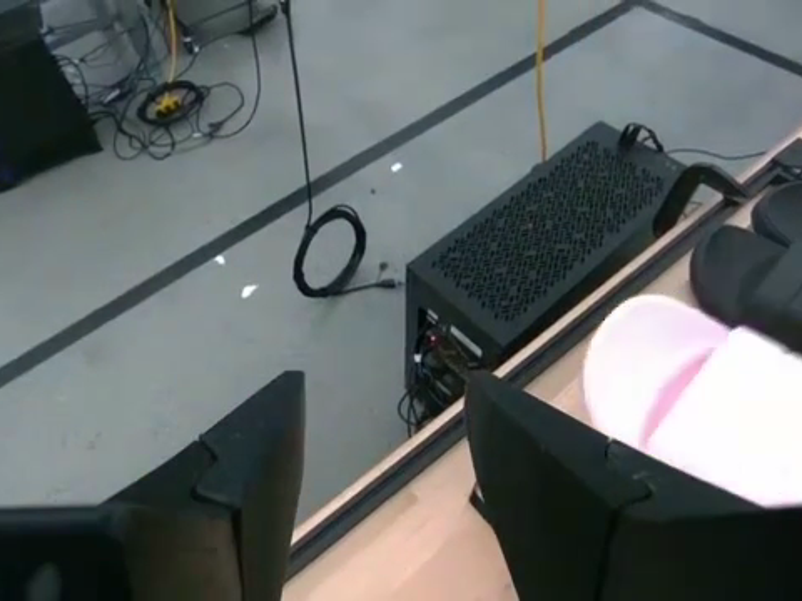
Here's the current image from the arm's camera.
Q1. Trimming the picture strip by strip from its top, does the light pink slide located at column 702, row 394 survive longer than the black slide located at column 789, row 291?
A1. Yes

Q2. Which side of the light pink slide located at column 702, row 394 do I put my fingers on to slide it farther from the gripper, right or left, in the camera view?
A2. Left

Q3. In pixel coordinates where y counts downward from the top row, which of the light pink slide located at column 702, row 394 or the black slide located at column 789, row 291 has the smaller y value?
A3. The black slide

